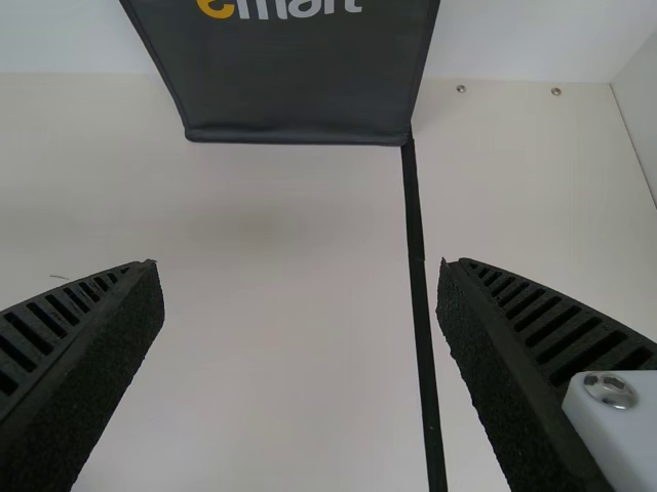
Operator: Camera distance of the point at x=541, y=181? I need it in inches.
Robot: approximately 20.3 inches
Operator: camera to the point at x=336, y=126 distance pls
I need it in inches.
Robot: approximately 20.4 inches
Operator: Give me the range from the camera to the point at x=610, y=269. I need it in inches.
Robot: approximately 18.3 inches
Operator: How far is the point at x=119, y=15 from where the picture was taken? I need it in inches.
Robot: approximately 20.0 inches
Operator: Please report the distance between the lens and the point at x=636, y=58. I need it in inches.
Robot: approximately 21.2 inches
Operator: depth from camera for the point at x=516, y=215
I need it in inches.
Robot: approximately 19.5 inches
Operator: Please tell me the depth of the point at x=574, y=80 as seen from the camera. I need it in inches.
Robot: approximately 23.1 inches
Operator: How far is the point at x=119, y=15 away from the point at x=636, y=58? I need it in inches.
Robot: approximately 27.0 inches
